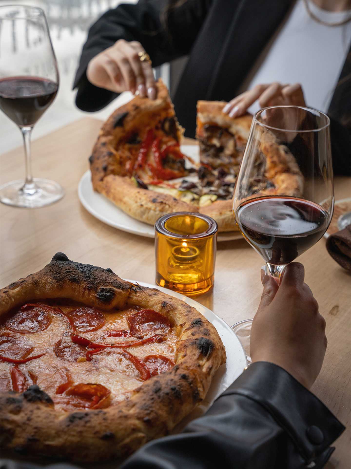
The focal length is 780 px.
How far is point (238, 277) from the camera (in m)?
0.921
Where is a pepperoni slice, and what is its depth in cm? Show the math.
Pixel: (29, 319)
Edges: (4, 325), (49, 314)
Size in pixels = sqrt((49 - 4)^2 + (325 - 314)^2) = 46 px
Real size: about 4.4 cm
Depth = focal length * real size / size in pixels = 780 * 4.4 / 46 = 74.6 cm
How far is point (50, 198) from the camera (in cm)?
108.7
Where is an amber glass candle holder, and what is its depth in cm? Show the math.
Pixel: (186, 252)
Edges: (185, 211), (187, 294)
Size in pixels = sqrt((187 - 185)^2 + (294 - 211)^2) = 83 px
Real size: about 9.2 cm
Depth = focal length * real size / size in pixels = 780 * 9.2 / 83 = 86.5 cm
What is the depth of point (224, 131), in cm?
125.5
